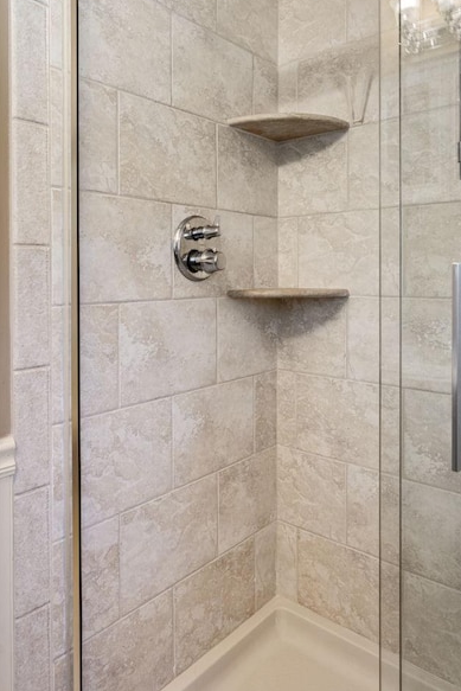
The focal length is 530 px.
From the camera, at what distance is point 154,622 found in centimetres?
138

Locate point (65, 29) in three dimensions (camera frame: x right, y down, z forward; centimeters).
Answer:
(-34, -65, 102)

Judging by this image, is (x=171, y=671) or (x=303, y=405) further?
(x=303, y=405)

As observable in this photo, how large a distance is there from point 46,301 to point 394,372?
34.2 inches

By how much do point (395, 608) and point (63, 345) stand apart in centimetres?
84

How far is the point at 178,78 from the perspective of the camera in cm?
129

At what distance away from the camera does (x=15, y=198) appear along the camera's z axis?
1.00 m

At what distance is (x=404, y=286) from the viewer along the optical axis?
95cm

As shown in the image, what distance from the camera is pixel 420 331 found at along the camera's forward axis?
3.07ft

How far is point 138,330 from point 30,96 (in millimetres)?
555

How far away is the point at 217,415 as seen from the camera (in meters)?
1.53

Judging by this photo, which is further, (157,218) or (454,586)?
(157,218)

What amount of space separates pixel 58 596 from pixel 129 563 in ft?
0.61

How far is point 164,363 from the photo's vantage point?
1341 mm

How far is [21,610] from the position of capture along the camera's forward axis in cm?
110

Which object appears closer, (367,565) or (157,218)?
(157,218)

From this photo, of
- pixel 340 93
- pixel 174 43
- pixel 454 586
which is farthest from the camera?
pixel 340 93

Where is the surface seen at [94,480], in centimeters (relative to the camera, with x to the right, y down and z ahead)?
(-30, 29, 121)

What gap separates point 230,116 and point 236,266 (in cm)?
43

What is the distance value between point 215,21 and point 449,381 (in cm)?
114

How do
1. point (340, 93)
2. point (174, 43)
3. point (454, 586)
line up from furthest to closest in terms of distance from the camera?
point (340, 93)
point (174, 43)
point (454, 586)

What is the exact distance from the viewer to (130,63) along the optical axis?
117 cm

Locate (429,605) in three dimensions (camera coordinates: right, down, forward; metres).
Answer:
(0.35, 0.45, 1.00)
